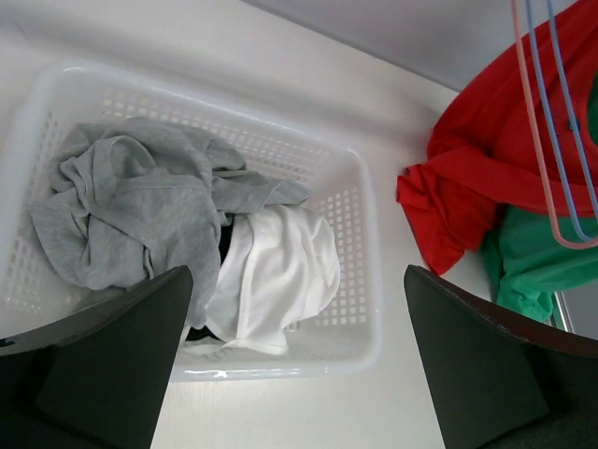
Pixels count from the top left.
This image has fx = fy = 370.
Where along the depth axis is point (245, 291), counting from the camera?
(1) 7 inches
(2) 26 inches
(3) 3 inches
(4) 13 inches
4
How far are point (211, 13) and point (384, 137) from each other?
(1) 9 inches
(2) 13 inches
2
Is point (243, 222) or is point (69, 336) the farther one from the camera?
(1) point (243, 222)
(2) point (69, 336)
1
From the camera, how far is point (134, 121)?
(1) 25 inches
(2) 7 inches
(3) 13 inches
3
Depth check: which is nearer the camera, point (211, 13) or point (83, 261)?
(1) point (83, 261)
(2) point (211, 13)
1
